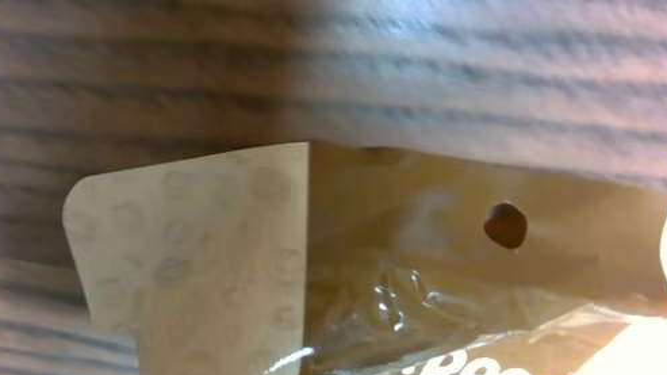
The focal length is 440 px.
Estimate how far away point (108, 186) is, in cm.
7.4
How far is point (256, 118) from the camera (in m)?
0.07
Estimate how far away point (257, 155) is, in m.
0.07
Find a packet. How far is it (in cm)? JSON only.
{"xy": [414, 279], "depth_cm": 8.0}
